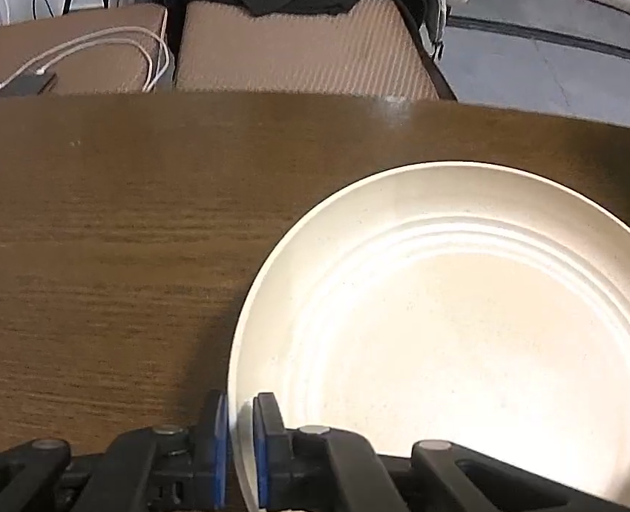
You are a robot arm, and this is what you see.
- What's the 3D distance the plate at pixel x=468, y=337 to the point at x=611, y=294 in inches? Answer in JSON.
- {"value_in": 2.9}
